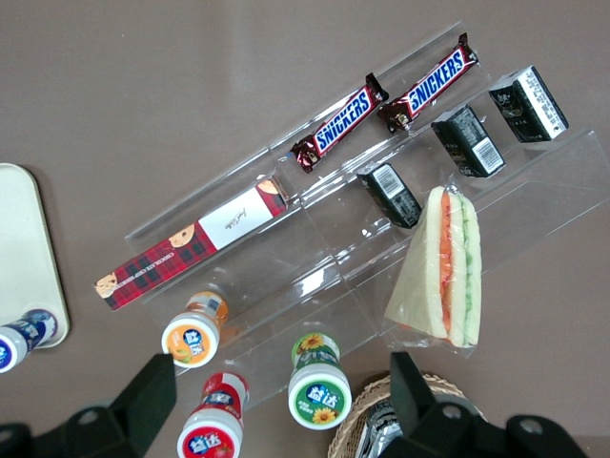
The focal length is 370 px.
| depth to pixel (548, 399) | 57.7cm |
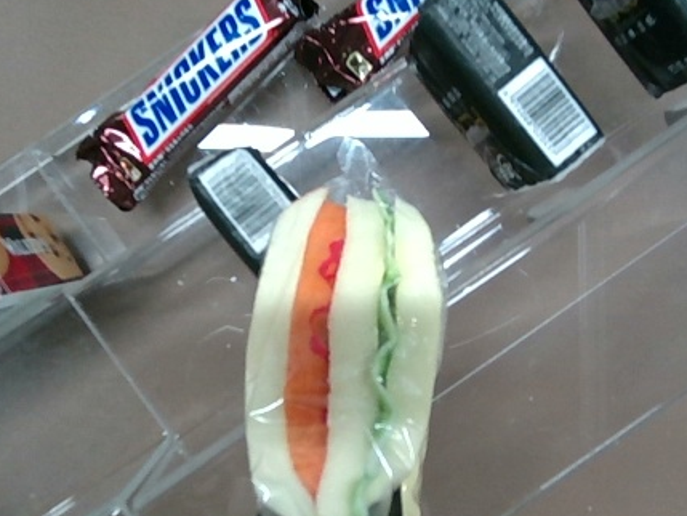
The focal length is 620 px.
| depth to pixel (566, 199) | 20.7cm |
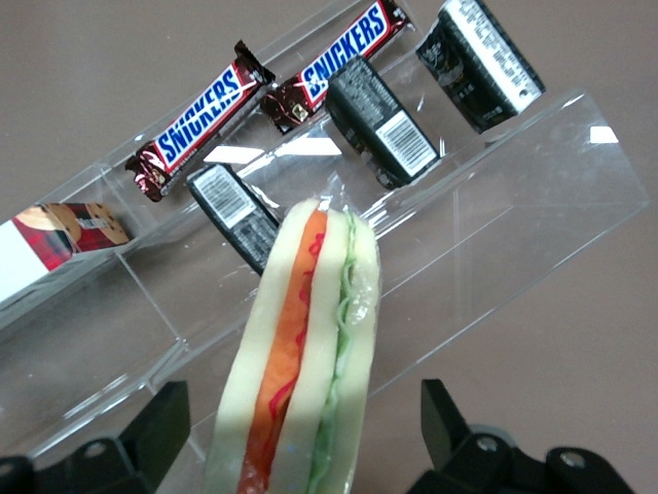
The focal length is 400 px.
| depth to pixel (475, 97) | 23.8cm |
